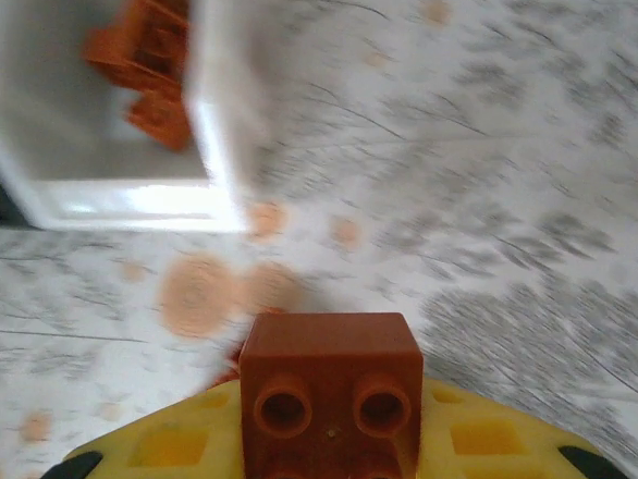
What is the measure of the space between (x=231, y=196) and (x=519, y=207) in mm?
136

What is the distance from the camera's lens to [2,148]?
195 mm

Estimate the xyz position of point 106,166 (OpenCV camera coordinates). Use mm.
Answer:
(-128, -44, 256)

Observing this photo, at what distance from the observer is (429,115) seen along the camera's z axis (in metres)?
0.222

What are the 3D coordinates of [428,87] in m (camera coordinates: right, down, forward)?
(0.058, -0.081, 0.224)

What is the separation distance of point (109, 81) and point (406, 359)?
0.858 ft

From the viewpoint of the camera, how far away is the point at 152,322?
235 millimetres

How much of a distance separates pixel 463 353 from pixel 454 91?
0.132m

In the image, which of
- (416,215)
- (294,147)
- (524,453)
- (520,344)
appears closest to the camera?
(524,453)

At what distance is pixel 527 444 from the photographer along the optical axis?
0.063m

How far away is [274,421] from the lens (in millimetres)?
72

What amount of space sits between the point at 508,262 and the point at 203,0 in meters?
0.176

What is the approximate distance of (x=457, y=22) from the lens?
228 mm

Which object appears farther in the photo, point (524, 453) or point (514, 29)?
point (514, 29)

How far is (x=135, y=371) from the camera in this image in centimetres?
23.2

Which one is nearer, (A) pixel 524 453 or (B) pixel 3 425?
(A) pixel 524 453

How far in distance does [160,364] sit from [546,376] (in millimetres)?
192

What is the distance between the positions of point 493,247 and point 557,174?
47mm

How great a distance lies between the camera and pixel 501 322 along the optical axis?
0.642 ft

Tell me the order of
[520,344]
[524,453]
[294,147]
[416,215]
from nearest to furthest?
[524,453] < [520,344] < [416,215] < [294,147]

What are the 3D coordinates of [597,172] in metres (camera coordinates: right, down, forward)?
(0.132, -0.032, 0.198)

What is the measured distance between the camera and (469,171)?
0.694 feet
